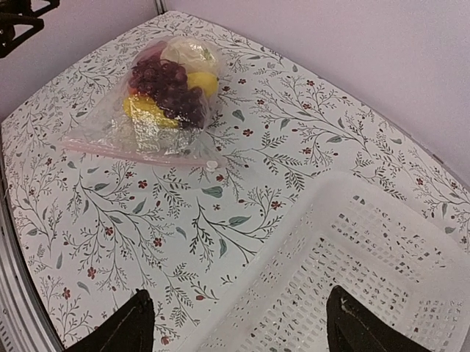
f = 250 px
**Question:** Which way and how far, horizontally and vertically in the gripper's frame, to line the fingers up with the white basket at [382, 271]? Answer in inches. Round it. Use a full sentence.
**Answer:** It's 8 in to the right and 7 in down in the gripper's frame.

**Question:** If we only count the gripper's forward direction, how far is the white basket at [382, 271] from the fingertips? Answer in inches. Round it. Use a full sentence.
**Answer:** The white basket at [382, 271] lies ahead of the gripper tips, along the gripper axis, by 6 in.

